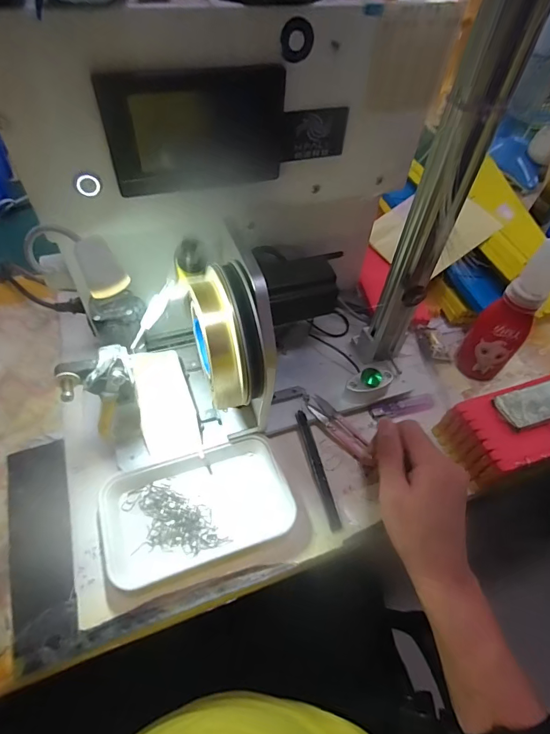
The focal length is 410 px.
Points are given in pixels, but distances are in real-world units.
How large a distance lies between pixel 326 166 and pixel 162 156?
0.494 ft

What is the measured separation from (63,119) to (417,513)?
0.405 metres

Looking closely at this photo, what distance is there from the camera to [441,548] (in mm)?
337

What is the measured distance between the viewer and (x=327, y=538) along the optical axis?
1.307ft

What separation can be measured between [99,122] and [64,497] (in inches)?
13.20

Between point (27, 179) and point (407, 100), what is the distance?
0.319m

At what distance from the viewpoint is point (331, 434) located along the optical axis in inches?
17.69

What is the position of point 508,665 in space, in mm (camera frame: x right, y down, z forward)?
(182, 232, 318)

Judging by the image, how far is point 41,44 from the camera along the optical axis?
0.811ft

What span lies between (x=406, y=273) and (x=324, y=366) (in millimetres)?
147

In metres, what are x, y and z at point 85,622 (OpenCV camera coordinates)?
(-0.160, 0.215, 0.345)

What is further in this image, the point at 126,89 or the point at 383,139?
the point at 383,139

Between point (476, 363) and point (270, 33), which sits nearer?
point (270, 33)

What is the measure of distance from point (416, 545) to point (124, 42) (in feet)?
1.404

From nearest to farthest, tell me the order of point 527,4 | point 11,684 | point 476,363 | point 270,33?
point 527,4
point 270,33
point 11,684
point 476,363

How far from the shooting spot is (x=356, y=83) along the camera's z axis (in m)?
0.335

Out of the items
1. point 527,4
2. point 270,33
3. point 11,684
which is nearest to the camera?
point 527,4

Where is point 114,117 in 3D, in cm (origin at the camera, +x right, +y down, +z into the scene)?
(-11.4, -17.8, 29.1)

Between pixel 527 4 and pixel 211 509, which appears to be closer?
pixel 527 4

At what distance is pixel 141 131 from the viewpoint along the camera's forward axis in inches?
11.95

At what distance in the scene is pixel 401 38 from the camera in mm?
319

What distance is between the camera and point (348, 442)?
0.447 meters

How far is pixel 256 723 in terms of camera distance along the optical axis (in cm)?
37.5
